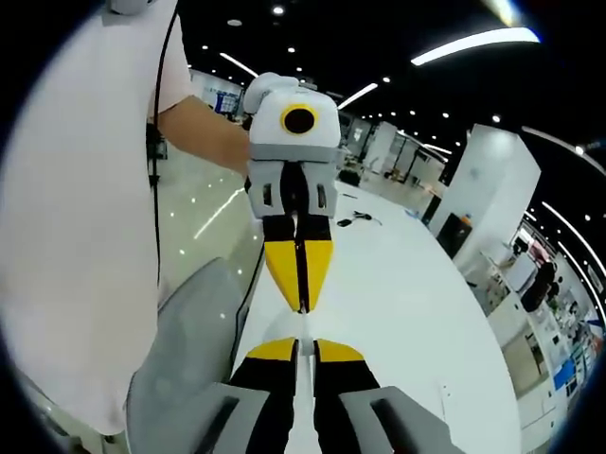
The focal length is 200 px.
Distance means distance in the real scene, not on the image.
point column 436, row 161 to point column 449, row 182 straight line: 2.94 m.
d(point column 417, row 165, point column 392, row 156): 0.87 m.
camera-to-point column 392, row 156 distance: 5.52 m.
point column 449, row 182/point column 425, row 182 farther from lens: Point column 425, row 182.
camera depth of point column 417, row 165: 5.33 m.
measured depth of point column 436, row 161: 4.69 m.
